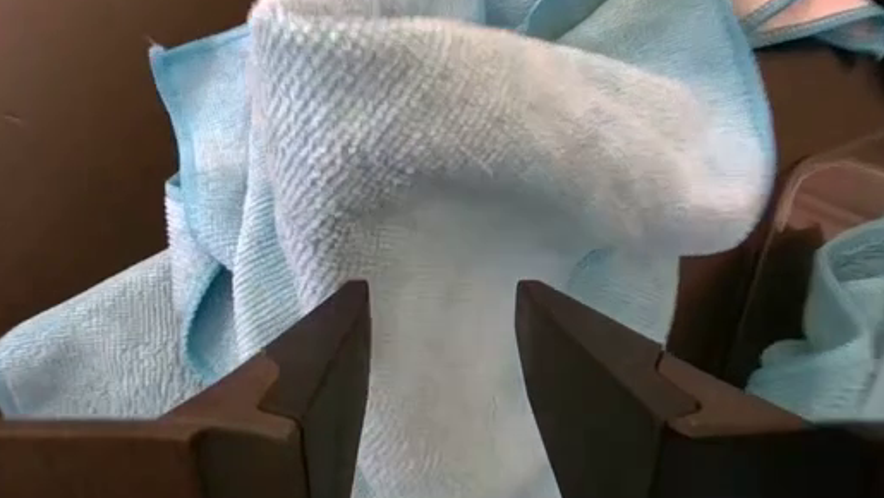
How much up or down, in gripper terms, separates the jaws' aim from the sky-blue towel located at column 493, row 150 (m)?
About 0.024 m up.
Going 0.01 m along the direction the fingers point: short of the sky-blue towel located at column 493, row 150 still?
yes
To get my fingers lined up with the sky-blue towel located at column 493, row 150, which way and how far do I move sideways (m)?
About 0.013 m right.
